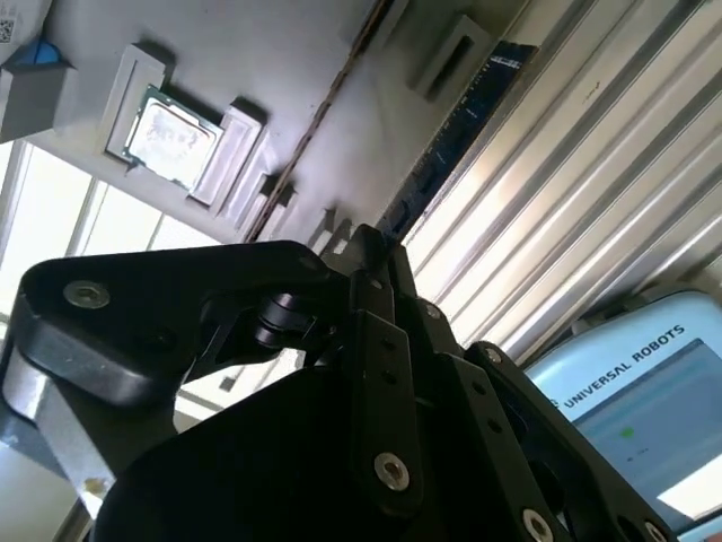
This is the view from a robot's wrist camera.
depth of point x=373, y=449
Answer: Roughly 6.4 cm.
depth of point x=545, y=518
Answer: Roughly 6.4 cm.
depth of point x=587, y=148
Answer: Roughly 22.9 cm.
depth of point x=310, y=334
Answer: Roughly 11.1 cm.
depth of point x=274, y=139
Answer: Roughly 22.1 cm.
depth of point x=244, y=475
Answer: Roughly 6.2 cm.
